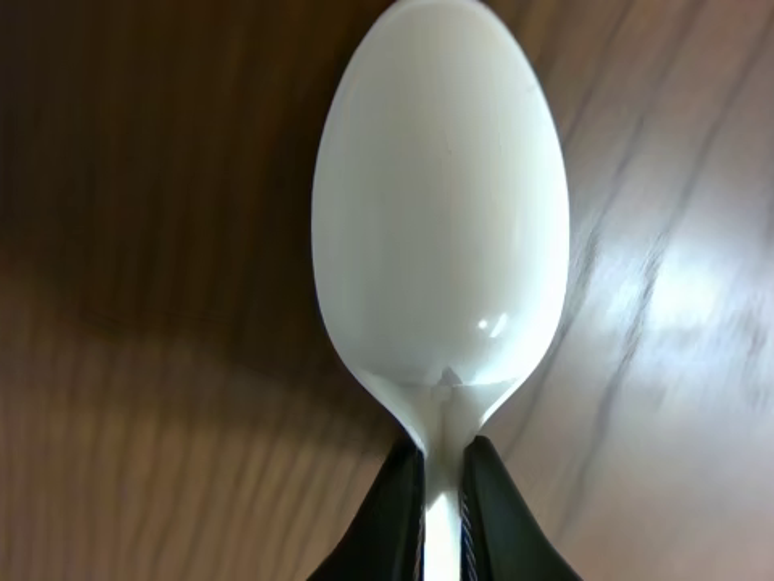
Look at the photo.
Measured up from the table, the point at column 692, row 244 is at zero centimetres.
